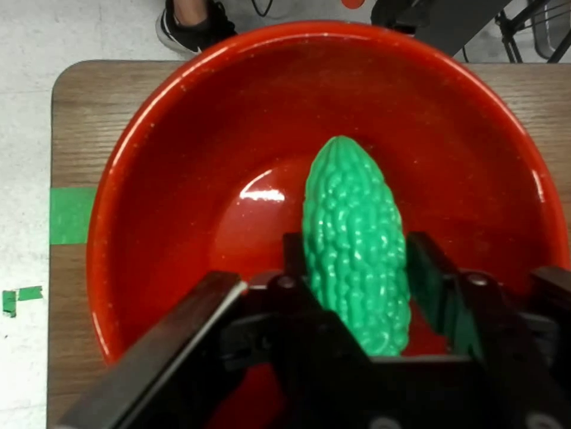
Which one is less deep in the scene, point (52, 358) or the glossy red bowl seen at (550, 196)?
glossy red bowl seen at (550, 196)
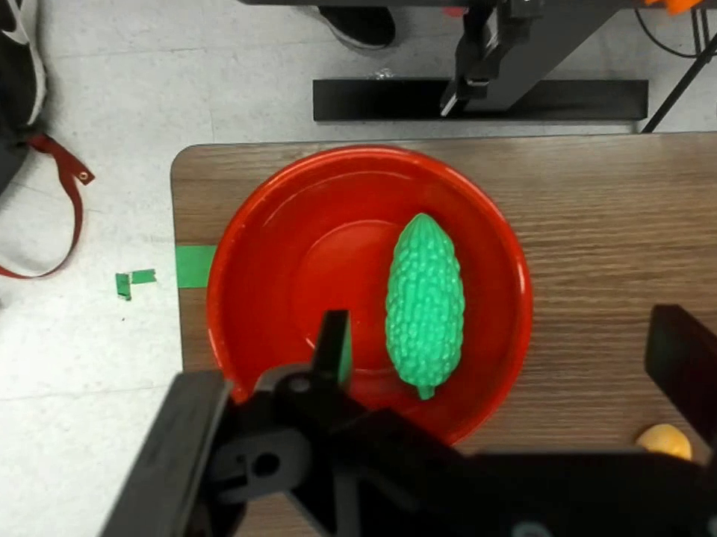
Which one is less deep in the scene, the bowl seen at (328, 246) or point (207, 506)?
point (207, 506)
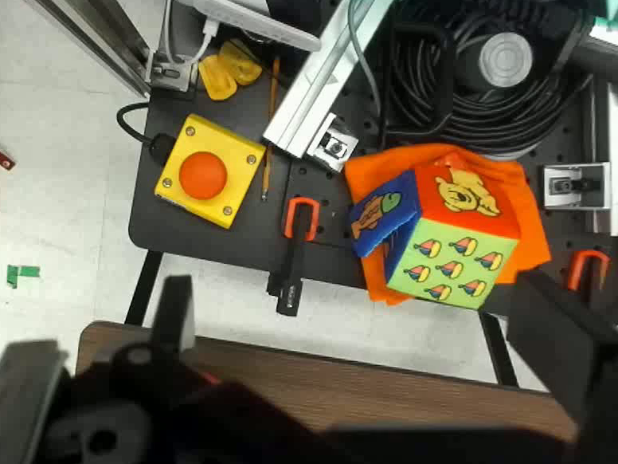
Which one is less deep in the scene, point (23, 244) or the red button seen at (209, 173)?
red button seen at (209, 173)
